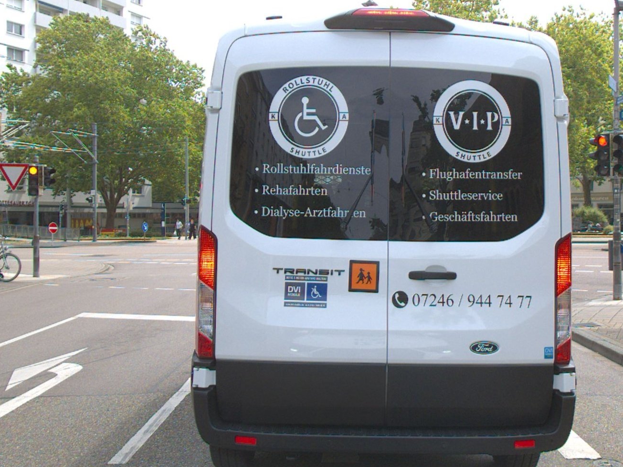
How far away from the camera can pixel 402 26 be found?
3.79 metres

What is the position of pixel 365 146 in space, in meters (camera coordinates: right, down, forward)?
(0.27, -0.42, 3.84)

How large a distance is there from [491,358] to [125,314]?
10696 mm

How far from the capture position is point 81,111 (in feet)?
236

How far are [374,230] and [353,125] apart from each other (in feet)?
1.65

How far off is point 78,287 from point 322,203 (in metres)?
16.4

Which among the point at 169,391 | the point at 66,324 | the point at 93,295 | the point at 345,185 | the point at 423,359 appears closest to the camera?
the point at 423,359

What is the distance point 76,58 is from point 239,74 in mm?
77592

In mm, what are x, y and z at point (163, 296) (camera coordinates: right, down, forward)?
(-3107, 1262, 16522)

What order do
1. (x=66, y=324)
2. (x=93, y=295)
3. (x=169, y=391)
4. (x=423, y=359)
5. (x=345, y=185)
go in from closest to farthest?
(x=423, y=359) → (x=345, y=185) → (x=169, y=391) → (x=66, y=324) → (x=93, y=295)

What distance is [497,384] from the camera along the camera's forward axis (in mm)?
3678

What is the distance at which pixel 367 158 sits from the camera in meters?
3.76

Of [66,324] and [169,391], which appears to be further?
[66,324]

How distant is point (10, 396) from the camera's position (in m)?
7.20

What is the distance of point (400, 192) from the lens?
3.84 meters

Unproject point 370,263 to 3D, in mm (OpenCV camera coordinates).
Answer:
(289, 142, 3783)

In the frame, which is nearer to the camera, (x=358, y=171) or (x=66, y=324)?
(x=358, y=171)

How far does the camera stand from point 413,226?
12.4 feet

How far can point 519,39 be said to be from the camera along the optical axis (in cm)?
384

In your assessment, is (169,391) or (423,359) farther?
(169,391)

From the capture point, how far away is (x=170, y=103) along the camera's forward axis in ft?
250

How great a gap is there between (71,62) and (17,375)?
73.2 meters

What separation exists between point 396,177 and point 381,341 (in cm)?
77
